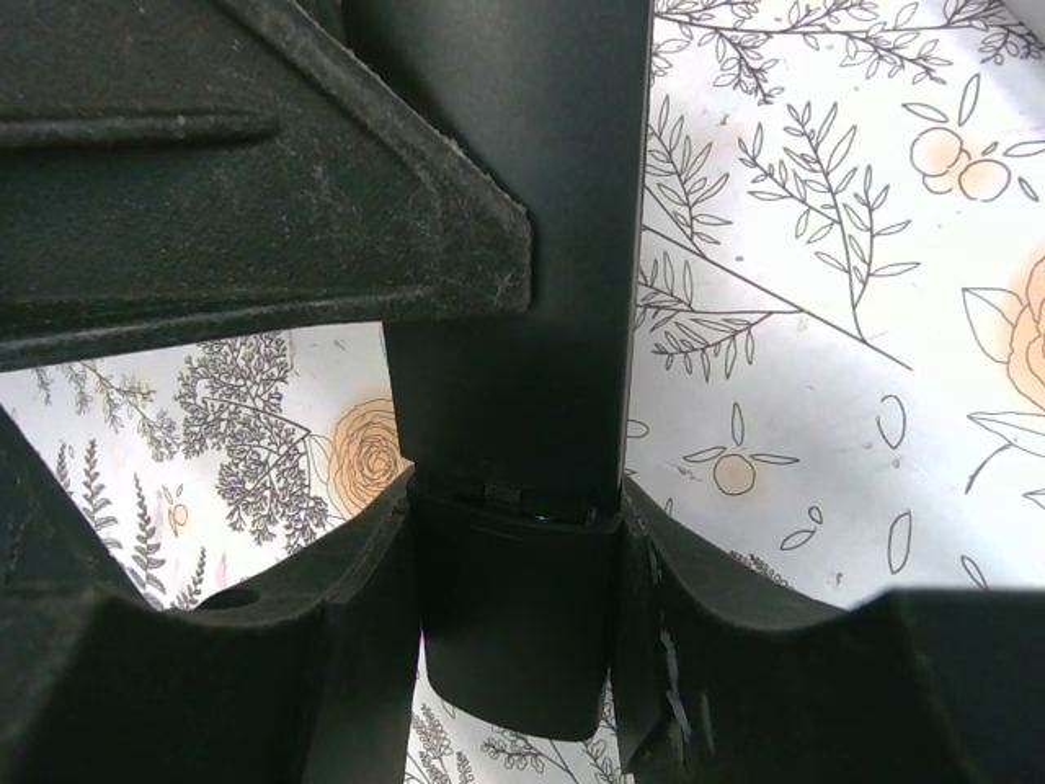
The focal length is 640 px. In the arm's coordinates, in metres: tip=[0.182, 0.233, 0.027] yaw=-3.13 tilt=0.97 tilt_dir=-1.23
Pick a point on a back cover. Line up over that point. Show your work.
Back cover: at (513, 611)
Spot straight below the gripper: (545, 475)
Error right in the picture ≈ 0.014 m, after correcting for the viewing angle (in raw pixels, the point is left of the landing spot)
Error up in the picture ≈ -0.020 m
Picture right, in the arm's axes = (cos(yaw), sin(yaw)) = (cos(-3.13), sin(-3.13)) = (-1.000, -0.012)
Picture up, in the arm's axes = (-sin(yaw), cos(yaw)) = (0.012, -1.000)
Move = error right * picture right + error up * picture up = 0.014 * (-1.000, -0.012) + (-0.020) * (0.012, -1.000) = (-0.014, 0.020) m
New position = tip + move = (0.182, 0.233) + (-0.014, 0.020) = (0.168, 0.253) m
Length of the move = sqrt((-0.014)^2 + 0.020^2) = 0.024 m
Lined up before the move (within 0.02 m)? 0.024 >= 0.02, so no
